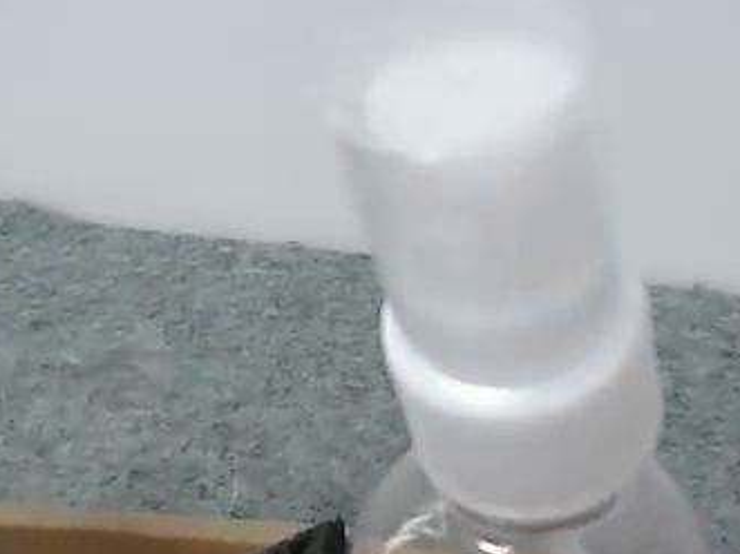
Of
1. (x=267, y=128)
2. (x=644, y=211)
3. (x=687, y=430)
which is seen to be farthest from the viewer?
(x=267, y=128)

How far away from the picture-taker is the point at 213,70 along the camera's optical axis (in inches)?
12.12

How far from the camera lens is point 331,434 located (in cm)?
25.8

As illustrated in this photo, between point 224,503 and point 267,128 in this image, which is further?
point 267,128

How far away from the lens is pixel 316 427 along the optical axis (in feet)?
0.86

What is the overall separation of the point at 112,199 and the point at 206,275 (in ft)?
0.17

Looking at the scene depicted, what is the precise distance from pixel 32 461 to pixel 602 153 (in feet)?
0.56

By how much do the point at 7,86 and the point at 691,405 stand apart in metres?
0.24

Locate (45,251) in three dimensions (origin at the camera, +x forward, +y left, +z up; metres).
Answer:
(0.347, 0.106, 0.008)

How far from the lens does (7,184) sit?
1.206 ft

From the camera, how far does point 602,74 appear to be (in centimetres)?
26.1

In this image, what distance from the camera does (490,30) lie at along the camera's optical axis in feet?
0.88

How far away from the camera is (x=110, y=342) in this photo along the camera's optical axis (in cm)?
30.2

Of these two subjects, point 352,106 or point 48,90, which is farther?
point 48,90

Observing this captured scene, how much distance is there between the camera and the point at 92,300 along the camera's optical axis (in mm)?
321

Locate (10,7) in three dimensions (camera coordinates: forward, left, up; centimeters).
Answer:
(32.2, 10.7, 8.0)

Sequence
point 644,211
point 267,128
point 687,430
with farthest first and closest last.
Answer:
point 267,128
point 644,211
point 687,430

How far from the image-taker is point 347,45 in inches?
11.25

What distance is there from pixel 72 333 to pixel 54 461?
0.05 meters

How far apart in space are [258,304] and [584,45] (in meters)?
0.12

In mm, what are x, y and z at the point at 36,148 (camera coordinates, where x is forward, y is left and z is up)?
(352, 110, 42)

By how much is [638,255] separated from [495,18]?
80mm

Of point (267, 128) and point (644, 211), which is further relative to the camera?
point (267, 128)
